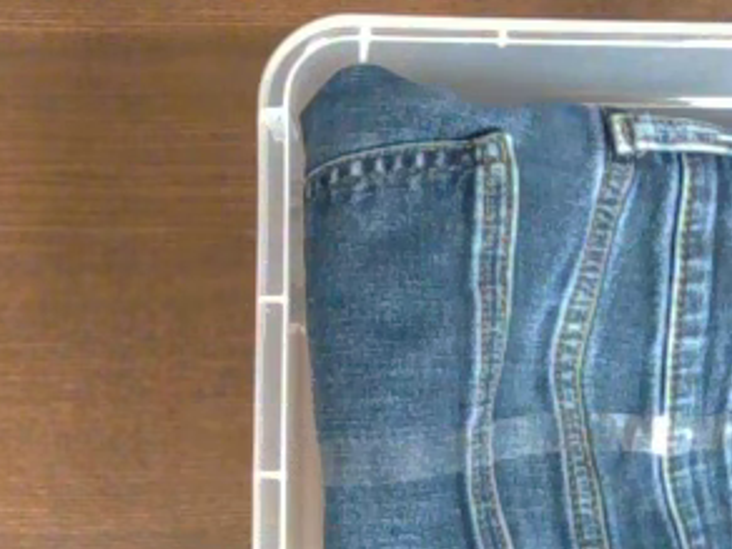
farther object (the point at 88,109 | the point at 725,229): point at 88,109
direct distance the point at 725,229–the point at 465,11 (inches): 7.5
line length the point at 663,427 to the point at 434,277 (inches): 4.2
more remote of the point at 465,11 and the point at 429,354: point at 465,11
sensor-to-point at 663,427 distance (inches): 11.0
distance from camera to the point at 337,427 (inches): 9.0
